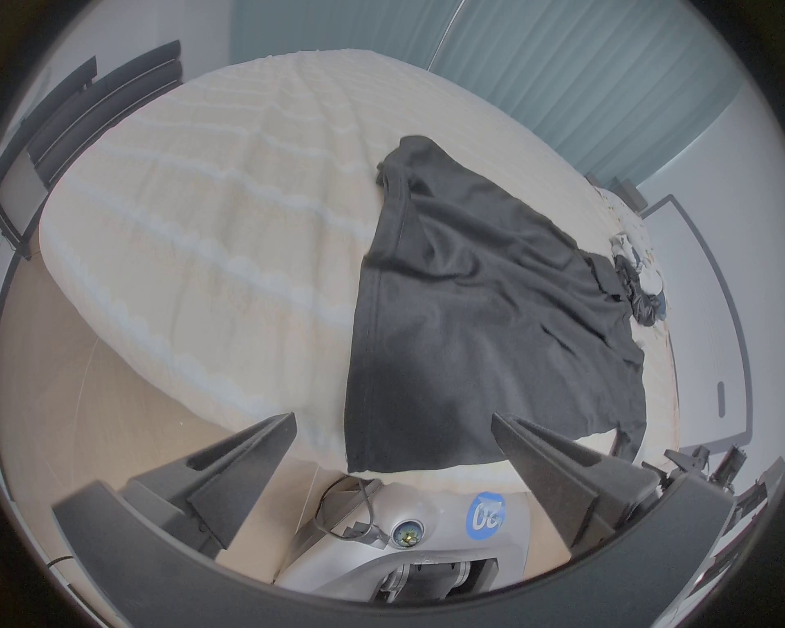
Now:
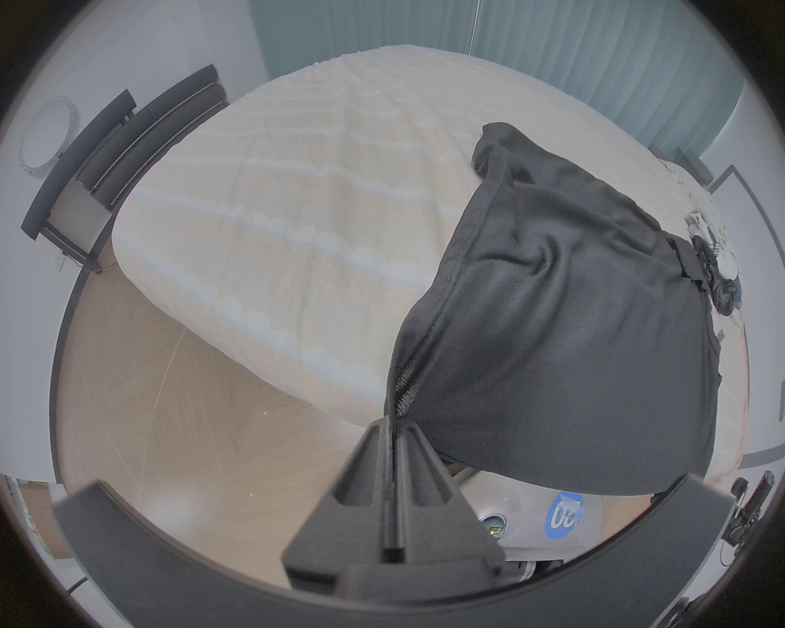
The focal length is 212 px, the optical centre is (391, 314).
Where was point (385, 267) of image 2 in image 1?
[256, 276]
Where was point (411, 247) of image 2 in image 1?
[286, 257]
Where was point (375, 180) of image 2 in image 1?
[270, 186]
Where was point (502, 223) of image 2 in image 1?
[380, 234]
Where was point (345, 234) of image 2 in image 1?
[226, 241]
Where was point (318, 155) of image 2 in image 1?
[226, 155]
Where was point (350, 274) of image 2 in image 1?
[222, 282]
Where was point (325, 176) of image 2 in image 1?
[224, 179]
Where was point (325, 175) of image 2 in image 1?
[224, 177]
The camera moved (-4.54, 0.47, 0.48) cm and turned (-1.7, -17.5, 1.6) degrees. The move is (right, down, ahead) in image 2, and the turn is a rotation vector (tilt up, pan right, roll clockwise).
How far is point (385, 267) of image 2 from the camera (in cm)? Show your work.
Match in image 1: (256, 276)
Lens distortion: too large to triangulate
Depth by eye ≈ 14.5 cm
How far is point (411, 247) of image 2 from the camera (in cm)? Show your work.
Match in image 1: (286, 257)
Lens distortion: too large to triangulate
Depth by eye ≈ 15.0 cm
